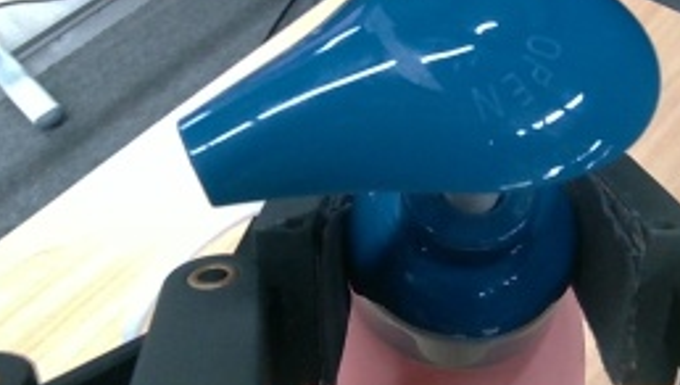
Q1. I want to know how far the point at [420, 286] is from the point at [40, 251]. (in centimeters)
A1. Going straight from the point at [420, 286] to the point at [40, 251] covers 38.2 centimetres.

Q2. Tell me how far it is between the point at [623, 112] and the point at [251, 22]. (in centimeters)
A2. The straight-line distance between the point at [623, 112] and the point at [251, 22] is 153.4 centimetres.

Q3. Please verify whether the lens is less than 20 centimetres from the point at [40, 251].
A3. No

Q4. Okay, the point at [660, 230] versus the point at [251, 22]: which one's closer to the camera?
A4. Of the point at [251, 22] and the point at [660, 230], the one nearer the lens is the point at [660, 230].

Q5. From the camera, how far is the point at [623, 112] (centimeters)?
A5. The range from the camera to the point at [623, 112] is 6.2 centimetres.

